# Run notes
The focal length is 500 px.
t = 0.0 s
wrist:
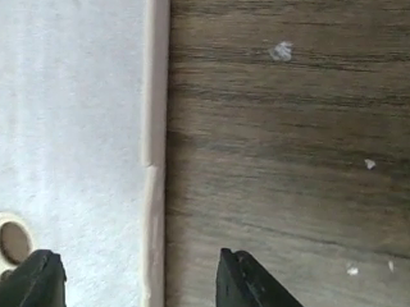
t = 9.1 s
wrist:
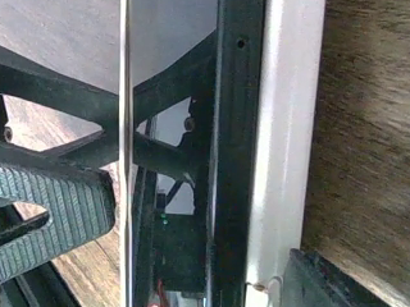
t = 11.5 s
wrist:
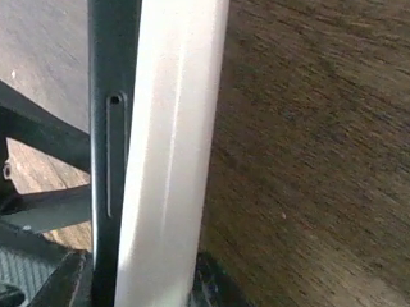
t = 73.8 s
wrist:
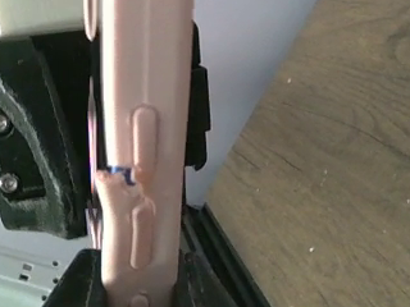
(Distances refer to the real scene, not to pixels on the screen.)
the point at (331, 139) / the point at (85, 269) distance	477 mm
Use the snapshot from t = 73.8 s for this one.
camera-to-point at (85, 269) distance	81 mm
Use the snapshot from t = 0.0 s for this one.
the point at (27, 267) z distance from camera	81 mm
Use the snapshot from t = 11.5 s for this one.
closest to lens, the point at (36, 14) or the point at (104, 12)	The point at (104, 12)
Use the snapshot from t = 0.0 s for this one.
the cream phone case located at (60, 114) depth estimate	161 mm
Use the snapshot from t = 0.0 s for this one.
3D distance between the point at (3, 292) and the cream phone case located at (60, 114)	97 mm
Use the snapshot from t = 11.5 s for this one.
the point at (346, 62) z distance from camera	106 mm
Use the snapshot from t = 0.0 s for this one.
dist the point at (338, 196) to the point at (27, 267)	81 mm
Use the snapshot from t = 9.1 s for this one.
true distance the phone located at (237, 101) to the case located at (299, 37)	15 mm
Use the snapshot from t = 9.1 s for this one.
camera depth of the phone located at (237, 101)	87 mm
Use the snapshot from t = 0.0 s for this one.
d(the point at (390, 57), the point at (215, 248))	69 mm
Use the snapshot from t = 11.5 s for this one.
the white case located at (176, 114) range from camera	65 mm
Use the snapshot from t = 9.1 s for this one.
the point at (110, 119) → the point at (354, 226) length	83 mm
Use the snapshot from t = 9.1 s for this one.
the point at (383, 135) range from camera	101 mm
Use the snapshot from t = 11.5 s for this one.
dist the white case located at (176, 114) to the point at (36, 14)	204 mm
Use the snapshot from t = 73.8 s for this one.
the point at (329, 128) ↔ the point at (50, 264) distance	314 mm
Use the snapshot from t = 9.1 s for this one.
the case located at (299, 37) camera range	85 mm
